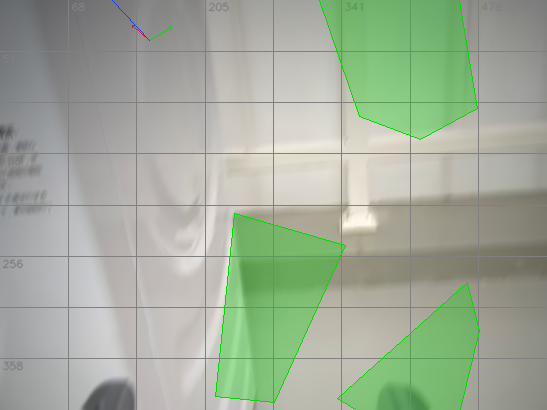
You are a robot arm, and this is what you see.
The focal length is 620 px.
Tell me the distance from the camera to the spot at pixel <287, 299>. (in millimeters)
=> 1109 mm.
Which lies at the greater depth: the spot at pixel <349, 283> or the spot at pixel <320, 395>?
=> The spot at pixel <349, 283>.
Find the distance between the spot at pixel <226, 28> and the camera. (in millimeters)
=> 1097 mm.
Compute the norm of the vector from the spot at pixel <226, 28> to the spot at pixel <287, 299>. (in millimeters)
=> 478 mm.
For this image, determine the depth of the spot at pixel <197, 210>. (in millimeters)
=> 564 mm.
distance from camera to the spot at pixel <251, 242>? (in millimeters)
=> 1177 mm.
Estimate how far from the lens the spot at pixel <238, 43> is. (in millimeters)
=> 1108 mm.
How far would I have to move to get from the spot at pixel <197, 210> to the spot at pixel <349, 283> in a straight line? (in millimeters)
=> 608 mm.
